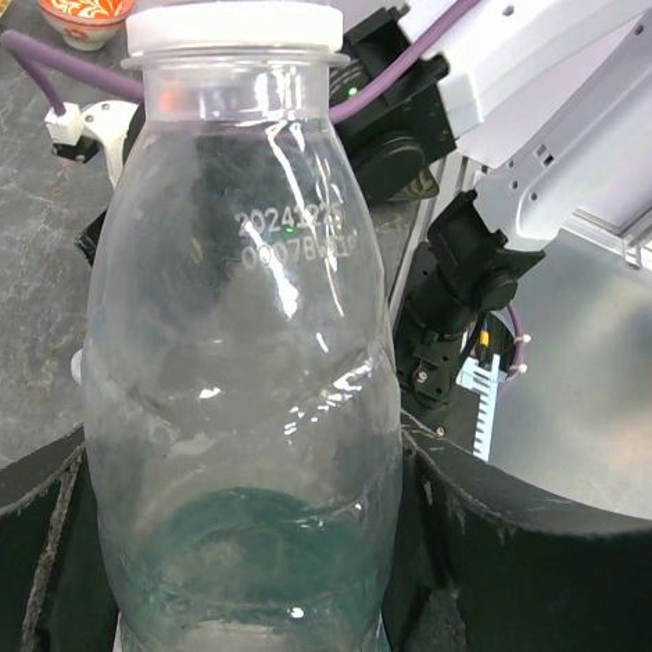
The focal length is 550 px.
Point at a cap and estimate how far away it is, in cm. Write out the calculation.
Pixel: (160, 24)
Endpoints: (128, 28), (341, 28)
Apparent size = 341 - 128 = 213 px
Actual size ≈ 3.0 cm
Distance = focal length * actual size / apparent size = 550 * 3.0 / 213 = 7.7 cm
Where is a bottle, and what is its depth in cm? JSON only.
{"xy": [240, 387], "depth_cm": 7.5}
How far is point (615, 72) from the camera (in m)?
0.343
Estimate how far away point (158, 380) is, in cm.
7.8
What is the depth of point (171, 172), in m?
0.078
